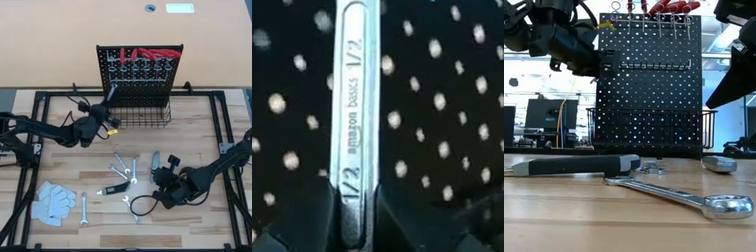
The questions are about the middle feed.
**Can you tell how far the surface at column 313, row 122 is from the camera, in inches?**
7.3 inches

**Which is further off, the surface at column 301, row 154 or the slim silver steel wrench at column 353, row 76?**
the surface at column 301, row 154

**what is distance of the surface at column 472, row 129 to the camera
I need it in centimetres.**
23.6 centimetres

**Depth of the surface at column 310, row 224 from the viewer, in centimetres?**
7.8 centimetres

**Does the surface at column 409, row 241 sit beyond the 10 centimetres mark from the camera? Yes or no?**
no

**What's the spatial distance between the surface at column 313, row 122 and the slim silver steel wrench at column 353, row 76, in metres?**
0.080 metres

